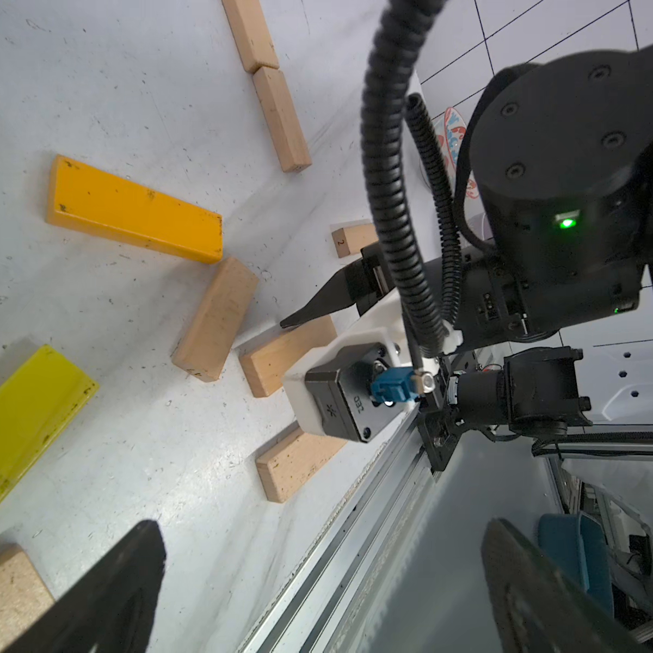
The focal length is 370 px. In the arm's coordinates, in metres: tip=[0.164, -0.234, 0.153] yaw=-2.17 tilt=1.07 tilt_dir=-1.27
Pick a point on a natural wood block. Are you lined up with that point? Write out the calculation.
Natural wood block: at (265, 363)
Where the gripper would land, going straight down: (110, 492)
Offset right in the picture ~ 0.083 m
Offset up in the picture ~ 0.070 m
Picture right, in the arm's axes = (cos(yaw), sin(yaw)) = (cos(-2.17), sin(-2.17)) = (-0.564, -0.826)
Picture up, in the arm's axes = (-sin(yaw), cos(yaw)) = (0.826, -0.564)
Move = offset right * picture right + offset up * picture up = 0.083 * (-0.564, -0.826) + 0.070 * (0.826, -0.564) = (0.011, -0.108) m
New position = tip + move = (0.164, -0.234) + (0.011, -0.108) = (0.175, -0.342) m
Length of the move = sqrt(0.011**2 + (-0.108)**2) = 0.109 m
Lined up (within 0.02 m)? 0.109 >= 0.02, so no
